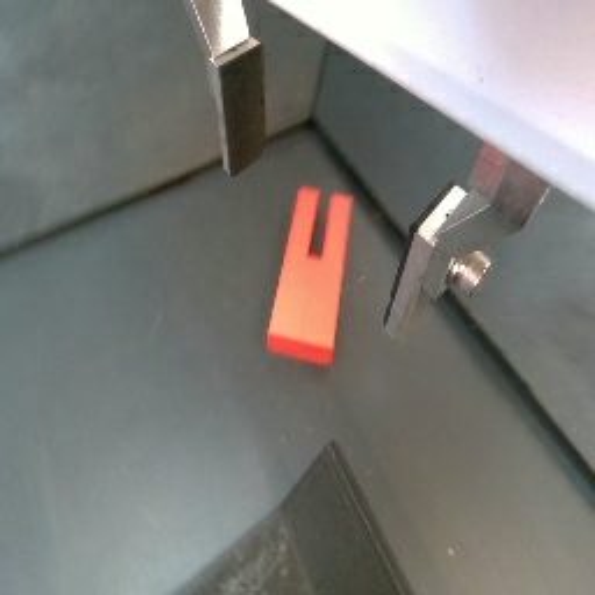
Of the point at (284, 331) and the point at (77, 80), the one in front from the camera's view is the point at (284, 331).
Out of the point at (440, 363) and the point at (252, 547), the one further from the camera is the point at (440, 363).
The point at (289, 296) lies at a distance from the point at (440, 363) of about 10.0 centimetres.
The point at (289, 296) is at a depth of 22.9 centimetres.
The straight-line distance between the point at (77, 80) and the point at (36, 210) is 7.6 centimetres.
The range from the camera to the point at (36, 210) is 25.6 centimetres.
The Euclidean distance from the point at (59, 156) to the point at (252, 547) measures 23.7 centimetres.
